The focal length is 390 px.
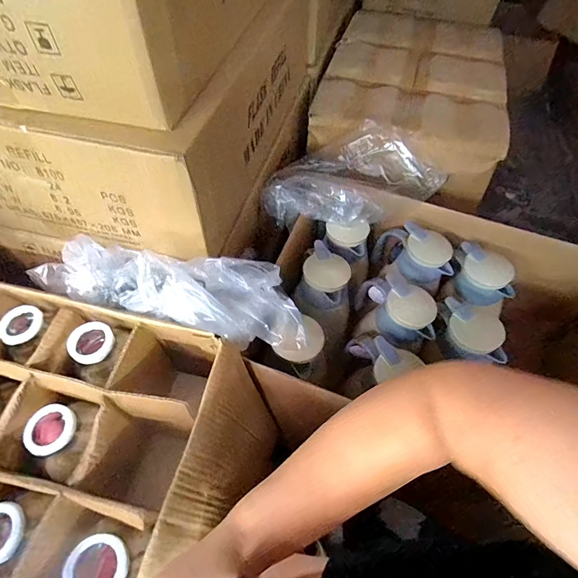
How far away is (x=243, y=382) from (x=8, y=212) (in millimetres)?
454

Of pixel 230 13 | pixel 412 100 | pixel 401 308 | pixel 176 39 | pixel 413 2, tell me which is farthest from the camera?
pixel 413 2

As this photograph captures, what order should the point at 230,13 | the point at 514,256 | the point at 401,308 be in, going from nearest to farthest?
the point at 230,13 < the point at 401,308 < the point at 514,256

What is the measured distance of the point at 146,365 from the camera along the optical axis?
0.603m

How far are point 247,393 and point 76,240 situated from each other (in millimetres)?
353

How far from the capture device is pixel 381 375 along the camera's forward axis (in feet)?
1.945

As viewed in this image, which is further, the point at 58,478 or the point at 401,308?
the point at 401,308

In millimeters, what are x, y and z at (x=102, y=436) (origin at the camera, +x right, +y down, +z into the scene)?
(-223, 176, 464)

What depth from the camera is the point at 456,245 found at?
80.0 cm

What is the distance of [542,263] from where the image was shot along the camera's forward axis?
765 mm

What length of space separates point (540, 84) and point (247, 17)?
7.608ft

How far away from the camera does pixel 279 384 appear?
55.4 centimetres

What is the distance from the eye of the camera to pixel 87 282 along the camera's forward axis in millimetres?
575

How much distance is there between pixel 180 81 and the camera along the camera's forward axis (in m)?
0.450

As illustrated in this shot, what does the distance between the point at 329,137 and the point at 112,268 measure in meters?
0.584

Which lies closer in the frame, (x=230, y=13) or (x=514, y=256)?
(x=230, y=13)

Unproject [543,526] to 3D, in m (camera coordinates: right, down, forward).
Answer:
(0.143, 0.133, 0.217)

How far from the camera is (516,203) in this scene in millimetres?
1703

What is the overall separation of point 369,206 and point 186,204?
0.401 metres

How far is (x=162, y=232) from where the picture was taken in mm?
553

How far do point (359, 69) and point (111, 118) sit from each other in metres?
0.829

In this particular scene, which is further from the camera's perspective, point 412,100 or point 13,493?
point 412,100

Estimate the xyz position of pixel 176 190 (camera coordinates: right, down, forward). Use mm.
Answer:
(-139, -122, 479)
